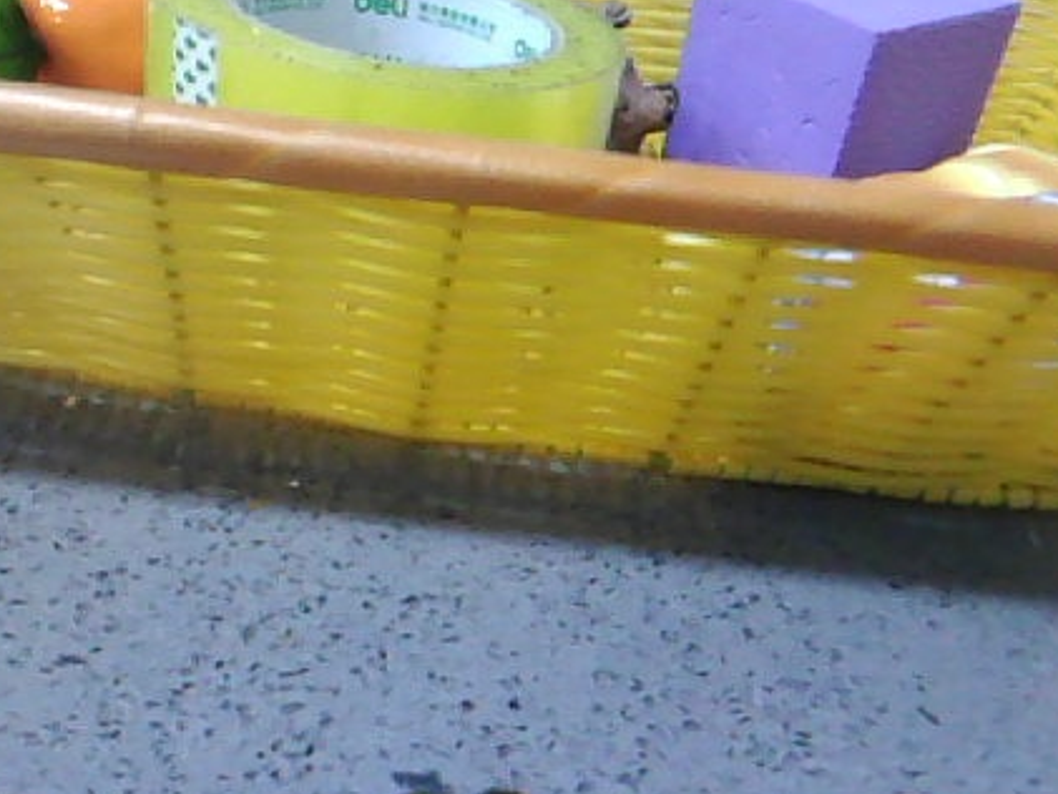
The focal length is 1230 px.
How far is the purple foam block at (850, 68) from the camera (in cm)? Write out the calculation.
Physical size ≈ 8.2 cm
Endpoints: (685, 54), (993, 81)
Size in the image = √((993 - 685)² + (81 - 54)²) = 309 px
Distance = focal length × physical size / size in the image = 1230 × 8.2 / 309 = 32.6 cm
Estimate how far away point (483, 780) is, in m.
0.18
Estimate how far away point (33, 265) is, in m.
0.20
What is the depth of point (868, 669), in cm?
21.3
